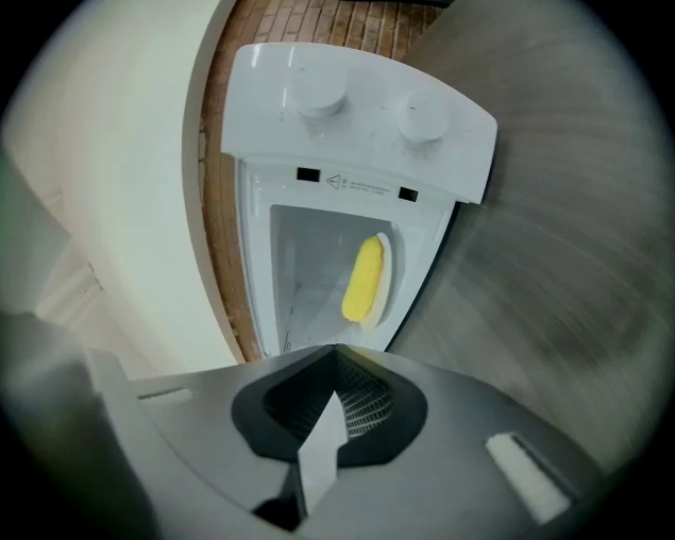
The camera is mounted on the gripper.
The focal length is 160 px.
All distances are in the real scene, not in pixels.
The estimated distance from the spot at 256,181 to the spot at 359,393 is 7.3in.
The estimated distance from the spot at 363,391 to the spot at 353,144 is 6.6in.
The estimated distance from the spot at 198,248 to the spot at 303,189 is 26.7in.
Judging by eye, the spot at 303,189 is 5.5in from the camera.
The spot at 353,144 sits 4.1in from the camera.
Looking at the spot at 256,181 and the spot at 363,391, what sits nearer the lens is the spot at 363,391.
The spot at 359,393 has a depth from the camera of 3.3in.
